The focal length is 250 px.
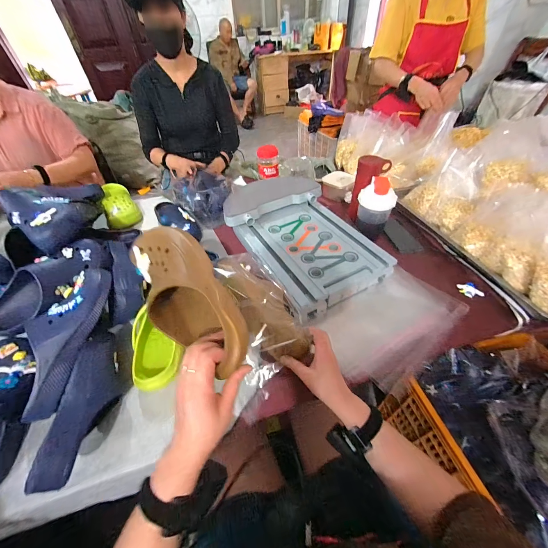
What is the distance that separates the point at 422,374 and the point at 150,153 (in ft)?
4.565

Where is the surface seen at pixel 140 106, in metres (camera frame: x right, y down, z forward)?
(-0.584, -0.735, 1.092)

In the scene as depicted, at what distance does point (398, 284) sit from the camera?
651mm

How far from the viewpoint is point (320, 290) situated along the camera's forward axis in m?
0.584

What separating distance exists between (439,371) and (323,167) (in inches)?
37.59

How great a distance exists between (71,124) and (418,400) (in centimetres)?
164.2

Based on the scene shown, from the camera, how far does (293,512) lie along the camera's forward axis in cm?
41.2

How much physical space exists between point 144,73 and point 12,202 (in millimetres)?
781

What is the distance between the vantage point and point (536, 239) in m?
0.558

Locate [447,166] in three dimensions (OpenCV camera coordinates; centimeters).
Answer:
(53.6, -33.1, 76.8)

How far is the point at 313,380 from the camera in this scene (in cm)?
43.0

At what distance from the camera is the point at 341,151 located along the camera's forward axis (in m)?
1.163

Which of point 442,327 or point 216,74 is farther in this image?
point 216,74

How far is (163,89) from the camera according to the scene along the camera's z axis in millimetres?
1066

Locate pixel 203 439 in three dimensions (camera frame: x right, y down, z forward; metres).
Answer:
(-0.081, 0.190, 0.287)

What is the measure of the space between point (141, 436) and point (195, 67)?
1336mm

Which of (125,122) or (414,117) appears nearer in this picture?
(414,117)

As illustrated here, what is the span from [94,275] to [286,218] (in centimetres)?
53.4

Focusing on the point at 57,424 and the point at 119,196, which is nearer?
the point at 57,424

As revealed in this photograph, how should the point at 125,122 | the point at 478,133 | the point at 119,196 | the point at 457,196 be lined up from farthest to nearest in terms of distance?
the point at 125,122 → the point at 478,133 → the point at 119,196 → the point at 457,196

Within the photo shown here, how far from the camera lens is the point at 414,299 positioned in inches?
24.60

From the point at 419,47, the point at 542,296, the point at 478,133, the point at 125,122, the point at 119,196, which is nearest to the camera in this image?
the point at 542,296

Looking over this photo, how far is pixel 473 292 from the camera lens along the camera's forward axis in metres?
0.628
